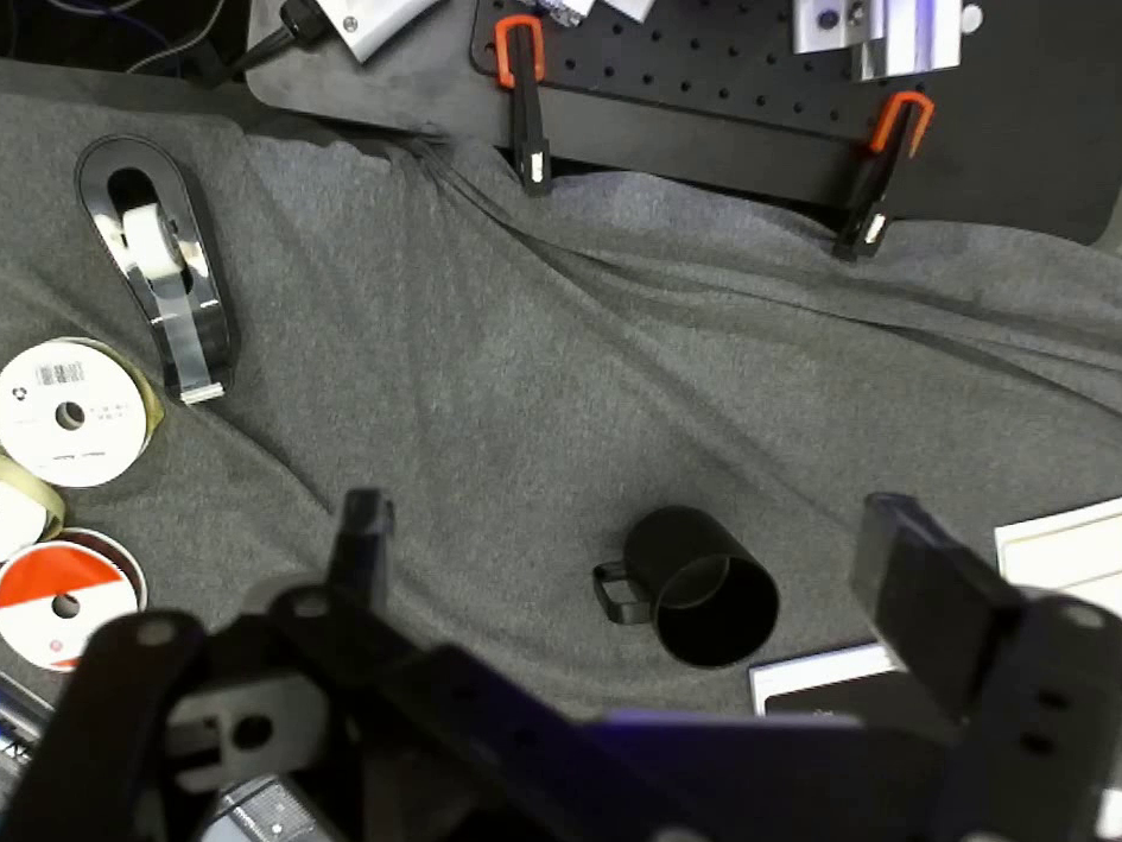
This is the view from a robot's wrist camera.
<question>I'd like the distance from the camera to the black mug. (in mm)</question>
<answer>~580 mm</answer>
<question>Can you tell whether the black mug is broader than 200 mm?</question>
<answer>Nope</answer>
